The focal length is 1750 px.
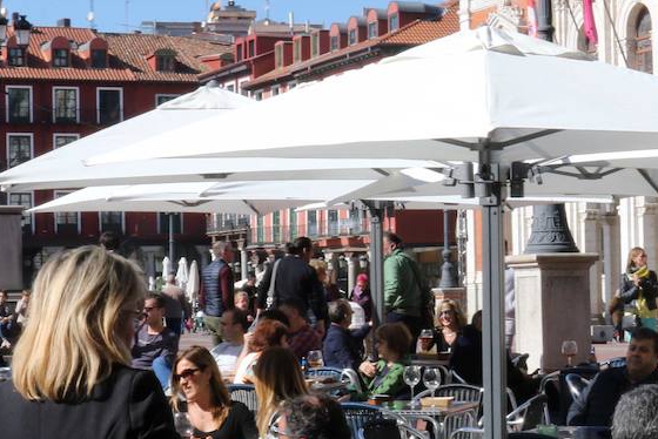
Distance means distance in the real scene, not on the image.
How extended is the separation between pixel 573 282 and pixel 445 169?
6.41 m

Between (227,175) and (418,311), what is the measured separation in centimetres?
823

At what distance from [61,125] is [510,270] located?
212 ft

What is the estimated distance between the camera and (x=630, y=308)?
79.6ft

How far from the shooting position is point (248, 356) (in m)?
10.1

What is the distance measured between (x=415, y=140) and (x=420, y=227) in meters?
55.1

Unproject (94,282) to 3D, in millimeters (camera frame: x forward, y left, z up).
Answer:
(3443, 448, -121)

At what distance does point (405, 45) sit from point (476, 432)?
50824mm

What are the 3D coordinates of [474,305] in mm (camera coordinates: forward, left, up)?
(41682, -3447, -2056)

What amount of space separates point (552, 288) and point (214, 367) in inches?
342

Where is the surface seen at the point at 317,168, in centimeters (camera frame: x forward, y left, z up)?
(798, 5, 23)

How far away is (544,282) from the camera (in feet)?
50.9

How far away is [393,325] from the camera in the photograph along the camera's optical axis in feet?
33.5

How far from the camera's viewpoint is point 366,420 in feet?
27.4

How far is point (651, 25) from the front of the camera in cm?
3972

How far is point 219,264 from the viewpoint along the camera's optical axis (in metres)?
17.9

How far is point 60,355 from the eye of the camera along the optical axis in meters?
3.38

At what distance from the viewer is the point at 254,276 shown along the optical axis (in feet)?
135
